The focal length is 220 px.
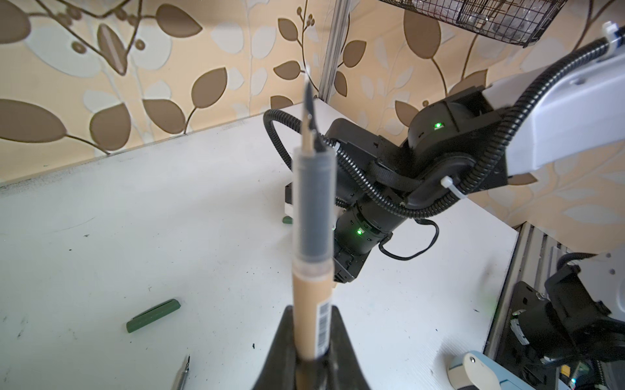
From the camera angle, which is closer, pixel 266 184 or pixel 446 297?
pixel 446 297

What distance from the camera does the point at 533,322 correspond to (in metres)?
0.328

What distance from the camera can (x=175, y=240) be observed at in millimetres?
361

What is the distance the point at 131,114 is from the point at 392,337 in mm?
642

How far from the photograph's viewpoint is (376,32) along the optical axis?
0.654 meters

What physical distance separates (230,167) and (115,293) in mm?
284

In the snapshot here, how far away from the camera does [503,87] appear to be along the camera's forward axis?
0.559 ft

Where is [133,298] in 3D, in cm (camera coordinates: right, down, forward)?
(-24.5, 13.3, 29.8)

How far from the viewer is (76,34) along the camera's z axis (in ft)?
1.166

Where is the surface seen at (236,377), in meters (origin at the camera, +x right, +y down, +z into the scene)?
(-0.092, 0.209, 0.264)

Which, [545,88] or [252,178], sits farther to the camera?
[252,178]

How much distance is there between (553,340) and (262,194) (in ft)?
1.667

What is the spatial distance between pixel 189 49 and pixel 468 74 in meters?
0.659

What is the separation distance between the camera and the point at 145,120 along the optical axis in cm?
49.3

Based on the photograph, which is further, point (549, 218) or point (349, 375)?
point (549, 218)

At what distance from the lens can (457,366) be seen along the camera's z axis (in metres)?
0.291

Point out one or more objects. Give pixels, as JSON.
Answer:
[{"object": "slim beige marker pen", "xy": [312, 216]}]

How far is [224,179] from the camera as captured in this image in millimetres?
471
